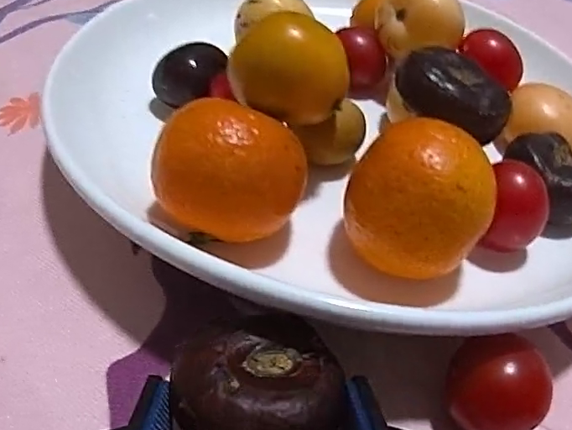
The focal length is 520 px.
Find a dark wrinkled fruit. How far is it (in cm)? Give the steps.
Location: (255, 390)
Edge pixels: (170, 391), (344, 391)
Apparent size = 344 - 170 = 174 px
Actual size: about 4.0 cm
Distance = focal length * actual size / apparent size = 520 * 4.0 / 174 = 12.0 cm
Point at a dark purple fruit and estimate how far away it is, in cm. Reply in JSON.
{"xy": [185, 72], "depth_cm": 19.2}
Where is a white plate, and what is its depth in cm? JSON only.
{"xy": [101, 125], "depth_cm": 18.6}
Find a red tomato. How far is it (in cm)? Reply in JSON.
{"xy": [497, 386], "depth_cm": 11.6}
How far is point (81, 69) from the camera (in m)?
0.19
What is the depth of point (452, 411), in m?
0.12
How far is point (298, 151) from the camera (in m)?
0.14
